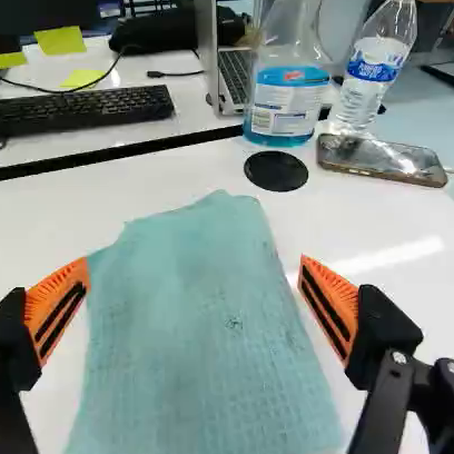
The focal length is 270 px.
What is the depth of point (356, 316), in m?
0.12
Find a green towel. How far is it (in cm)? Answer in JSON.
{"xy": [204, 372], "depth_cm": 19.4}
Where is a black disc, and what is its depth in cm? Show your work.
Pixel: (270, 169)
Opposite edges: (245, 170), (307, 170)
Size in pixels = 307 - 245 = 62 px
Actual size ≈ 8.7 cm
Distance from the camera = focal length · actual size / size in pixels = 270 · 8.7 / 62 = 37.9 cm
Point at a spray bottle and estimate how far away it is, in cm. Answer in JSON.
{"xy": [293, 63], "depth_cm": 33.0}
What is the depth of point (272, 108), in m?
0.37
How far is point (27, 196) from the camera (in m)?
0.36
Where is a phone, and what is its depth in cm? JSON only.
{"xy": [352, 155], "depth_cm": 38.0}
